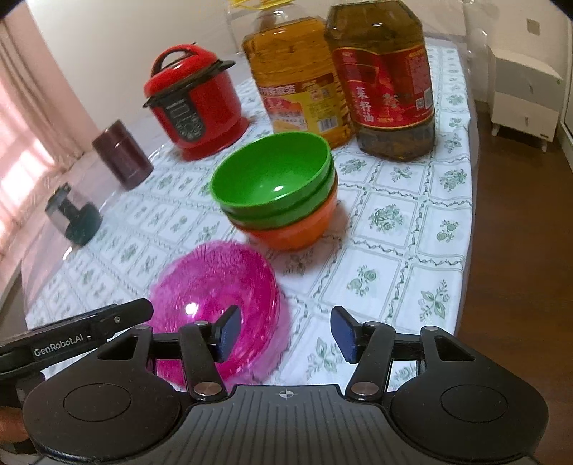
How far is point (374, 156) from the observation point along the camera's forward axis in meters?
0.442

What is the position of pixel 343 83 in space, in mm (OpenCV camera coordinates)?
(93, -263, 364)

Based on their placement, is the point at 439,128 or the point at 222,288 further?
the point at 439,128

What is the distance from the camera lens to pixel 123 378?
5.3 cm

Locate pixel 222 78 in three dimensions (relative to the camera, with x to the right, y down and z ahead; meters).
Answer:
(-0.151, -0.401, 0.528)

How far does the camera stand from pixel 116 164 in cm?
61.9

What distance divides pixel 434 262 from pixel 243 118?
0.607 m

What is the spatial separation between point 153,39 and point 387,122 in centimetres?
160.0

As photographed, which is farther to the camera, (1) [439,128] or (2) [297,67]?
(1) [439,128]

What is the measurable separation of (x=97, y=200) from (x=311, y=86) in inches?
30.67

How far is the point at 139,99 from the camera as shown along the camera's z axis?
3.942 feet

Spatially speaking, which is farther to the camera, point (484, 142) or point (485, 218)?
point (484, 142)

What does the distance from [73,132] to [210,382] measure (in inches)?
83.39

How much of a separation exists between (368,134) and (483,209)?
0.799m

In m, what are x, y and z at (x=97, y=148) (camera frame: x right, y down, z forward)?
(-0.529, -0.278, 0.576)

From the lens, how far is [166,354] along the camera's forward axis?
0.084 m

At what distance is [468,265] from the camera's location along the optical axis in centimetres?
28.1

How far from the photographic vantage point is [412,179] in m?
0.376

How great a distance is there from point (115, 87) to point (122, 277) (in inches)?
50.20

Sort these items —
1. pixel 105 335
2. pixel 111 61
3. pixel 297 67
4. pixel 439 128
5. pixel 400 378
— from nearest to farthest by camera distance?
pixel 105 335
pixel 400 378
pixel 297 67
pixel 439 128
pixel 111 61

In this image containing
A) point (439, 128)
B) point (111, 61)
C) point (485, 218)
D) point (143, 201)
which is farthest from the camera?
point (111, 61)

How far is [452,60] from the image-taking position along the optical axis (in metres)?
0.660

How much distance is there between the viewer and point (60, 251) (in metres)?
0.625
